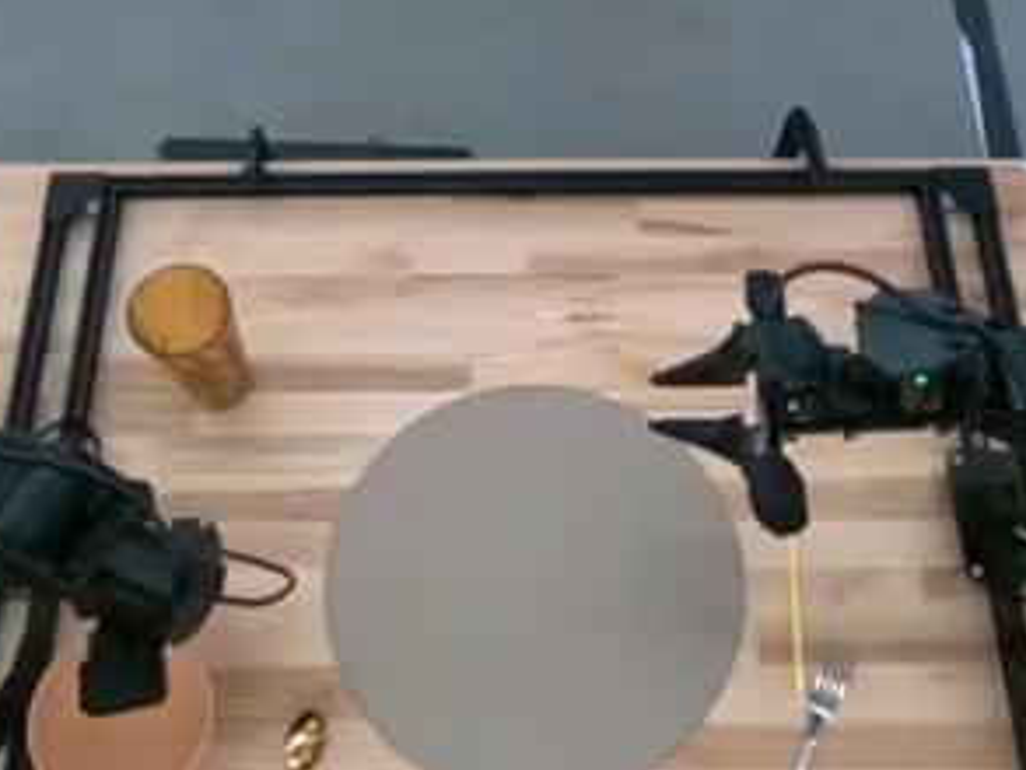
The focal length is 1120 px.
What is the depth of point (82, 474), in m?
0.715
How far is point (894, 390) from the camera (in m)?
0.727
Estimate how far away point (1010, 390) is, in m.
0.739
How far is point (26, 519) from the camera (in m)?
0.694
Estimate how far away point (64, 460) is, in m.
0.710
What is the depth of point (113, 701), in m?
0.806
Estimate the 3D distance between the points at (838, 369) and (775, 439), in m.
0.066
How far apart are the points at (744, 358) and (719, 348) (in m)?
0.020
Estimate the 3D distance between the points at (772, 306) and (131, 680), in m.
0.541
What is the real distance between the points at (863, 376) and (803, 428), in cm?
5.6
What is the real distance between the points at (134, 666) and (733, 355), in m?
0.494
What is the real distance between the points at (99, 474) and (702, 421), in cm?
41.5
